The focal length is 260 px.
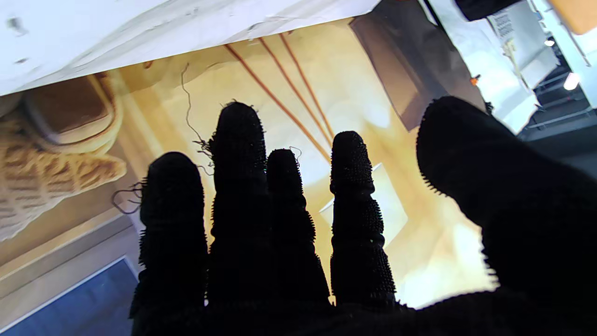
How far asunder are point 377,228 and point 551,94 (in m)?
5.816

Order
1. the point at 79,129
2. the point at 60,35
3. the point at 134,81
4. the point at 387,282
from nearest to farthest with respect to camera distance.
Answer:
the point at 387,282 → the point at 60,35 → the point at 79,129 → the point at 134,81

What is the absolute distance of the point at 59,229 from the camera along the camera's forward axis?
370 millimetres

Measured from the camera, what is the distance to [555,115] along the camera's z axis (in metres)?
4.066

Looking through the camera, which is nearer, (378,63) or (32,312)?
(32,312)

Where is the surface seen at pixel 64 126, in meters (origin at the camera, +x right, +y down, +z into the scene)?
(-0.374, -0.067, 0.404)

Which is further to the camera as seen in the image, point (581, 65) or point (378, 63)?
point (581, 65)

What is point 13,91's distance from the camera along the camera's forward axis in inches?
12.69

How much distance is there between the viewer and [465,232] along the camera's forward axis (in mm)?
750

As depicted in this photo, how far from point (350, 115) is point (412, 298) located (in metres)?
0.474

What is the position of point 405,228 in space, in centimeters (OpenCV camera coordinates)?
(27.6, 15.4, 65.1)

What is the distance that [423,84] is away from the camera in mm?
878

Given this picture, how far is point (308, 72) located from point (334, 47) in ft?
0.470

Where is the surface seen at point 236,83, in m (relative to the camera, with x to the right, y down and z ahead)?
(-0.133, -0.185, 0.557)

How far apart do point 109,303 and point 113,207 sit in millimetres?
140

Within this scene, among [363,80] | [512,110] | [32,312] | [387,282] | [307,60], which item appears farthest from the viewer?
[512,110]

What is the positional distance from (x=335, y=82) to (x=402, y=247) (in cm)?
46.0

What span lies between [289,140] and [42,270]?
0.455 m

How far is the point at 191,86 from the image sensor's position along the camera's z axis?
1.675 ft

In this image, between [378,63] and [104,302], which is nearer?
[104,302]

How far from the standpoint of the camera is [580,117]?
379.6 centimetres

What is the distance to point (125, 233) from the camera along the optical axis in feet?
1.320

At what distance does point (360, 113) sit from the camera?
2.300 ft
